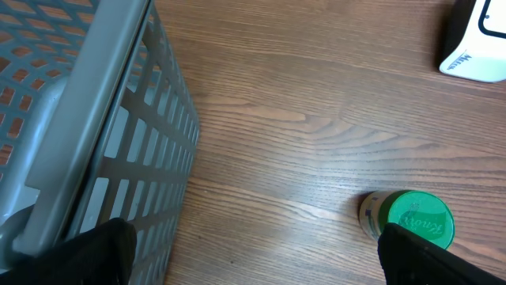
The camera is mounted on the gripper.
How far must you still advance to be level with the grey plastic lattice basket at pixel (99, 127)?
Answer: 0.3 inches.
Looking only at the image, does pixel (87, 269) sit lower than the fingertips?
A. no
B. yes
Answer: B. yes
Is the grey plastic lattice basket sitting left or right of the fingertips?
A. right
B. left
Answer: B. left
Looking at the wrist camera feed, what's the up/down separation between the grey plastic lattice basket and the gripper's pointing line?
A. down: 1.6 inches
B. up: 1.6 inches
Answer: B. up: 1.6 inches
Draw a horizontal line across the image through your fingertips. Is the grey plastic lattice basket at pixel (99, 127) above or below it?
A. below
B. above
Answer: B. above
